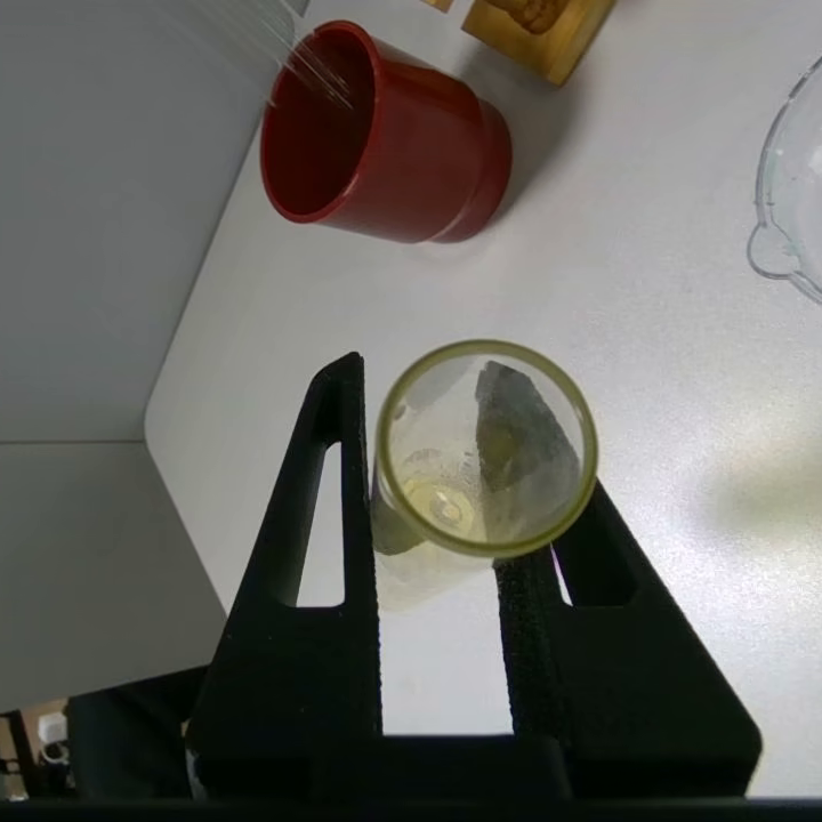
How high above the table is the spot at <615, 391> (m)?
Its height is 0.000 metres.
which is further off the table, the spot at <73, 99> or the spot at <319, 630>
It's the spot at <319, 630>.
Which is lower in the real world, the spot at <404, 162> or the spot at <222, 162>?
It's the spot at <222, 162>.
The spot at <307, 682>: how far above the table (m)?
It's 0.224 metres up.
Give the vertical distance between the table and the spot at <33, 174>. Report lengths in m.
It's 0.138 metres up.
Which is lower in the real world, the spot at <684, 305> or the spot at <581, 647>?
It's the spot at <684, 305>.
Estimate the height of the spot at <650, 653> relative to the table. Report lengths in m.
It's 0.196 metres up.
